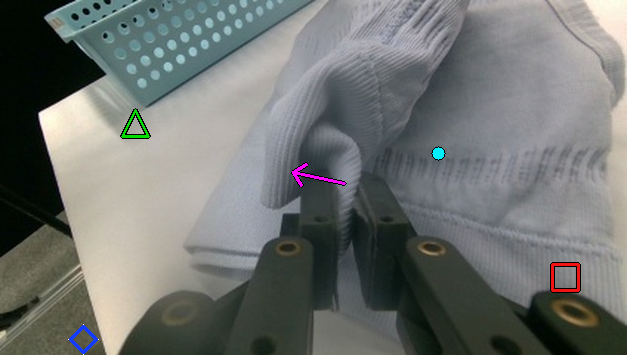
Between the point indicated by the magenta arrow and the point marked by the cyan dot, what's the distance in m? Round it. 0.07m
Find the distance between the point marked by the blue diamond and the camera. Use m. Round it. 1.02m
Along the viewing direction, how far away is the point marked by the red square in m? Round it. 0.09m
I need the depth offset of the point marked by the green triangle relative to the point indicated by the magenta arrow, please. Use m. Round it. 0.20m
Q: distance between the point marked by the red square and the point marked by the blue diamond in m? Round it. 1.32m
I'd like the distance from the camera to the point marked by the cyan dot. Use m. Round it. 0.15m
